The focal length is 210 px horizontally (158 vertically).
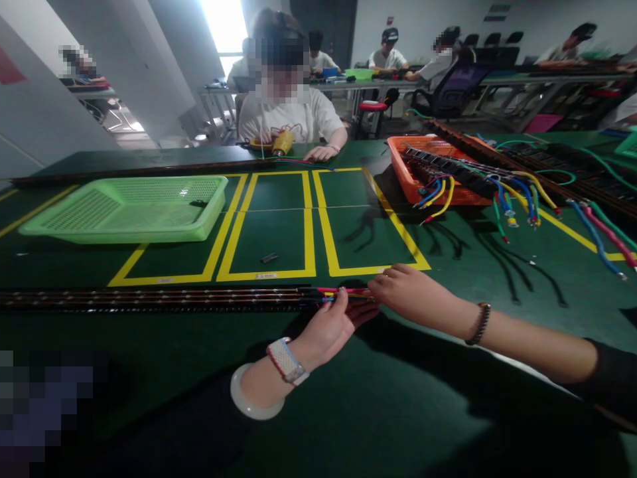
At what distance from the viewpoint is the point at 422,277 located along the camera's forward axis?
0.925ft

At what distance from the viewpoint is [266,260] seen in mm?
424

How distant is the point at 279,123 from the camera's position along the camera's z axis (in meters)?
0.950

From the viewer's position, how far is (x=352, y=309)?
33.6cm

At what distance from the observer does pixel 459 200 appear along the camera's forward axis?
0.570 metres

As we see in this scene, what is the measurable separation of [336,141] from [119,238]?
81.2 cm

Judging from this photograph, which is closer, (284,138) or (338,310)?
(338,310)

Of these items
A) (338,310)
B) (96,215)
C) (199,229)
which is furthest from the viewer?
(96,215)

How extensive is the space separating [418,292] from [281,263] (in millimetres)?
259

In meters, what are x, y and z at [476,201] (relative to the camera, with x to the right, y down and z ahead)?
(0.421, -0.133, 0.568)

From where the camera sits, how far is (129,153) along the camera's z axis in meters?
0.846

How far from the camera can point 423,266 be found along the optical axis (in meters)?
0.420

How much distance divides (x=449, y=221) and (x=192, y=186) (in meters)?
0.683

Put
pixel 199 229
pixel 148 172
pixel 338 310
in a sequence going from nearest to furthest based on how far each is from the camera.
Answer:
pixel 338 310 < pixel 199 229 < pixel 148 172

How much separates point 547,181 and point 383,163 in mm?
460

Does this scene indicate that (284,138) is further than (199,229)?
Yes

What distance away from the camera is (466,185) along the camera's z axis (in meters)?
0.423

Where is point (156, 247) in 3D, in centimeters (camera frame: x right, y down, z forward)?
(-36.3, 2.5, 45.6)

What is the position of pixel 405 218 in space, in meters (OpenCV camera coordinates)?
(0.219, -0.067, 0.533)

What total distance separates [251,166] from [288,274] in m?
0.572

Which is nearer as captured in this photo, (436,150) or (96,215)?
(96,215)

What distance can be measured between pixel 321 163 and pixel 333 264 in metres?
0.554

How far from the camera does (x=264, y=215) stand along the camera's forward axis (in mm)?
547
